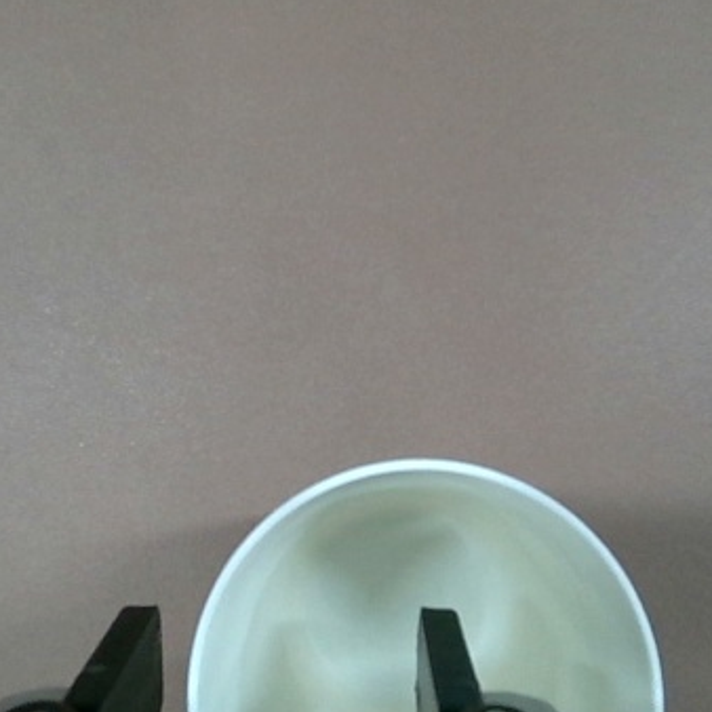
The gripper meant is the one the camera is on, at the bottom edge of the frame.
### left/right + up/down from the gripper axis to the cup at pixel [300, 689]
Just 0.1 cm to the right and 1.7 cm down.

### Measured only along the gripper's pointing direction, how far away from the fingertips is the cup?
2.9 cm from the fingertips.

